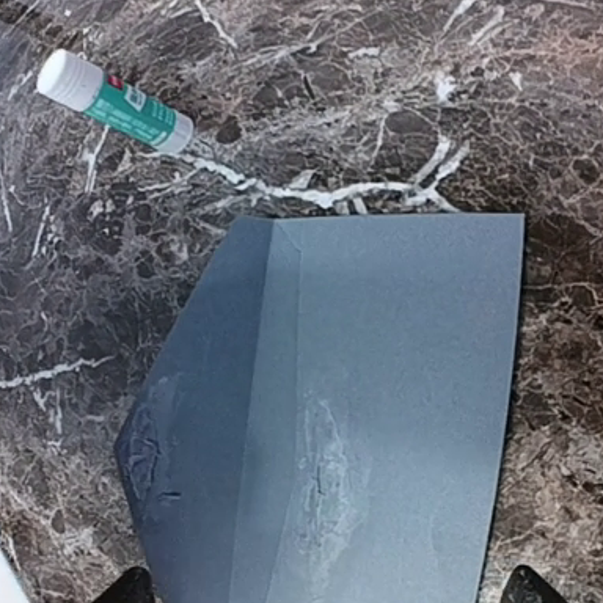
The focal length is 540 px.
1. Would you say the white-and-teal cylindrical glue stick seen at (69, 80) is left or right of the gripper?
left
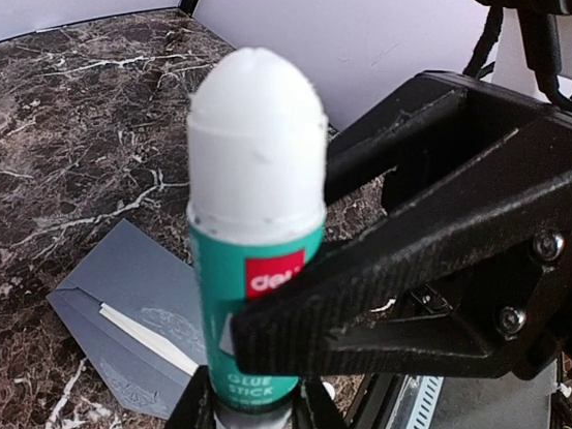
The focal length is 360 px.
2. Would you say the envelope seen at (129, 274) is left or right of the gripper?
left
